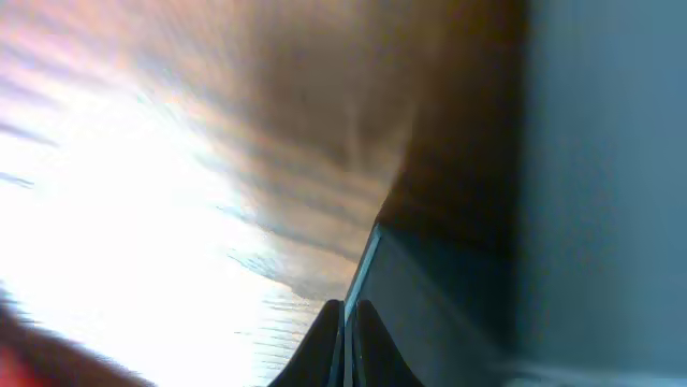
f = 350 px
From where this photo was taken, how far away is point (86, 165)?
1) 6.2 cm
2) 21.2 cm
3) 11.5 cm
3
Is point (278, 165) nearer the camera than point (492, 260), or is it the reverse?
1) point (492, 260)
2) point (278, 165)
2
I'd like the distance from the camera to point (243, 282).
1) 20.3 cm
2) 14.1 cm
2
